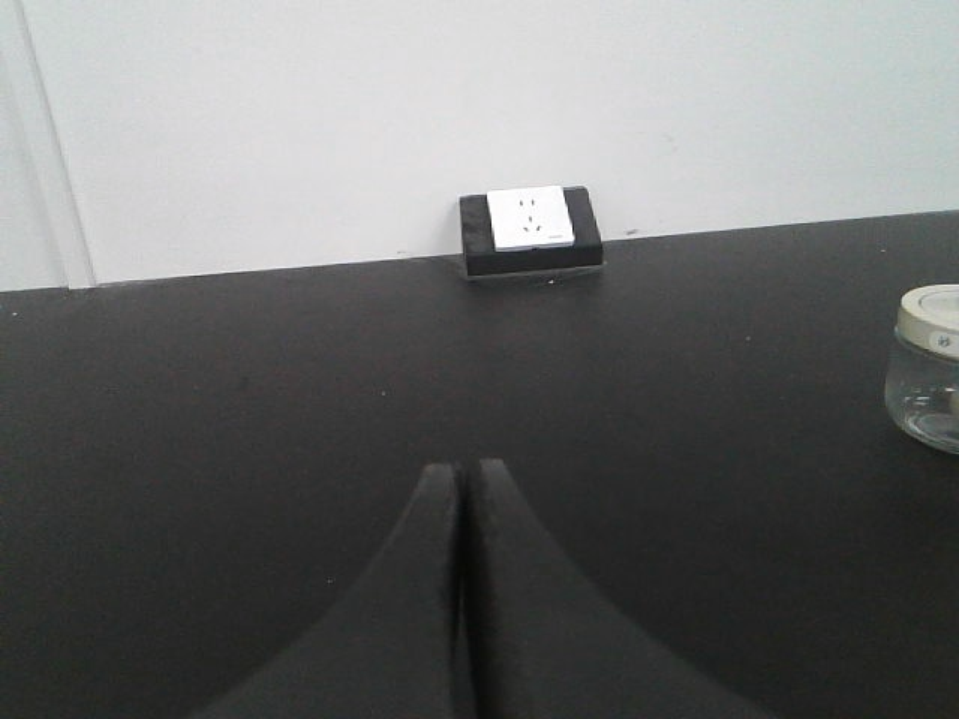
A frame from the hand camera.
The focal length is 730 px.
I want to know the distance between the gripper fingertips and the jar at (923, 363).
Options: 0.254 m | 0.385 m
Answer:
0.385 m
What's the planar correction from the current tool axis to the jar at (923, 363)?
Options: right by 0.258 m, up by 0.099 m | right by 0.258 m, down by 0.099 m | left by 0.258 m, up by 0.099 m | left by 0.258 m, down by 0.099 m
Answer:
right by 0.258 m, down by 0.099 m
